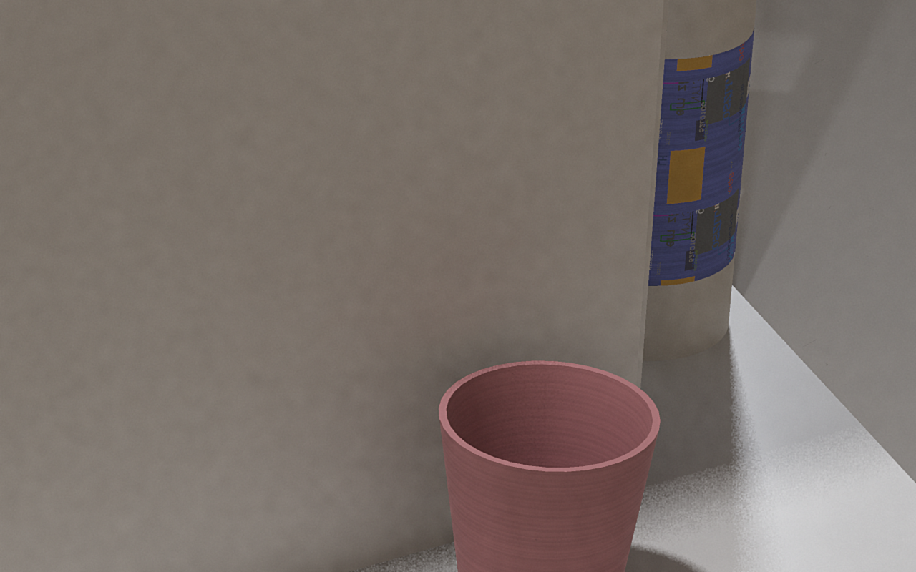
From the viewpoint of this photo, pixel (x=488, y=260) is 1.4 metres away.
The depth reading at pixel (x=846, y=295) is 3.7 metres.
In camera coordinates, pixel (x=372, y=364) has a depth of 1.4 metres.
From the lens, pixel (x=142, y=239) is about 1.3 metres away.
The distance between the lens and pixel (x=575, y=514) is 1.3 metres.
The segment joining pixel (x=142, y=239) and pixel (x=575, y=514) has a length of 0.2 metres.
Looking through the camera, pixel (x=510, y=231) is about 1.4 metres away.
